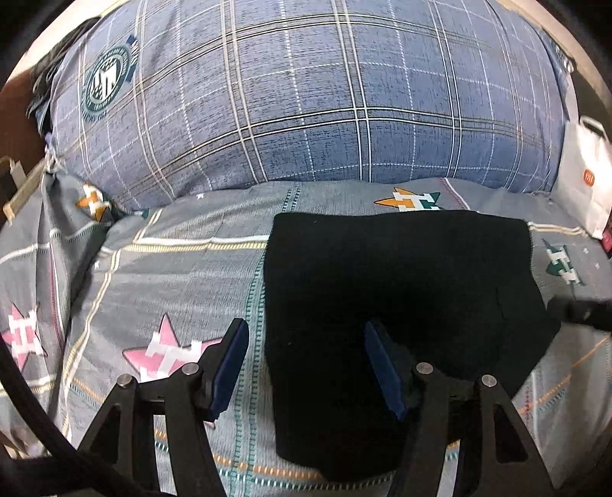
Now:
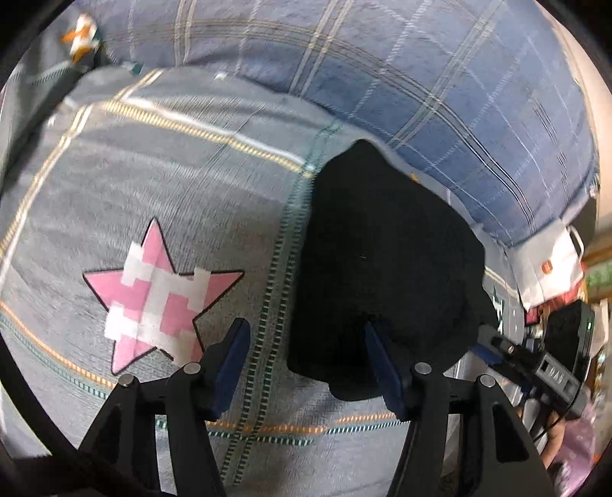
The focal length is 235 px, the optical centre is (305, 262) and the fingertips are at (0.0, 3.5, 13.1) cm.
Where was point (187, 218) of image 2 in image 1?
[185, 309]
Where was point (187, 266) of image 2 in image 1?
[187, 341]
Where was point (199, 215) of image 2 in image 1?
[192, 305]
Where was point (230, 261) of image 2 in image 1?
[215, 331]
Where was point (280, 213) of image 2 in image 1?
[248, 286]
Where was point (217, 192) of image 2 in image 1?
[202, 286]
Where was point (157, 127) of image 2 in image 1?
[161, 254]
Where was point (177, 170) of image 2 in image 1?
[176, 279]
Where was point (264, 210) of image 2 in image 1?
[236, 287]
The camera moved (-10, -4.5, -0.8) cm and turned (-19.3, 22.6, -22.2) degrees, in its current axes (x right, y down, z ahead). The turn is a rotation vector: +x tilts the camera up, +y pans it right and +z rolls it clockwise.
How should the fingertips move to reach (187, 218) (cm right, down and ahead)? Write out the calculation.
Match in image 1: (185, 309)
Lens distortion: too large to triangulate
Estimated depth ≈ 14.7 cm
Right of the camera ≈ -8.2 cm
Down from the camera ≈ -3.0 cm
From the fingertips = (right, down, depth) − fingertips = (-8.2, -3.0, 14.7) − (0.0, 3.5, 13.1) = (-8.2, -6.5, 1.6) cm
Between the fingers? no
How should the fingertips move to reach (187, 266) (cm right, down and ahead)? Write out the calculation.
Match in image 1: (187, 341)
Lens distortion: too large to triangulate
Estimated depth ≈ 14.0 cm
Right of the camera ≈ -7.7 cm
Down from the camera ≈ 0.3 cm
From the fingertips = (right, down, depth) − fingertips = (-7.7, 0.3, 14.0) − (0.0, 3.5, 13.1) = (-7.7, -3.2, 0.9) cm
Between the fingers? no
